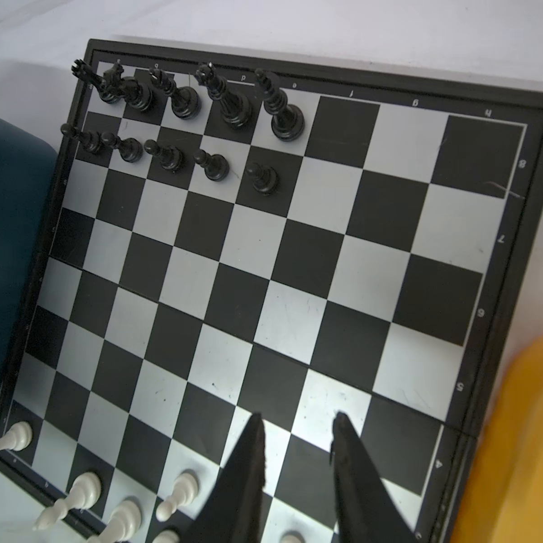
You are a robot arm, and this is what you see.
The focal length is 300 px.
The way the small black pawn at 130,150 must go, vertically in the frame, to land at the board at 214,302 is down.
To line up with the small black pawn, the gripper should sidestep left.
The gripper lines up with the board at 214,302 by moving to the left.
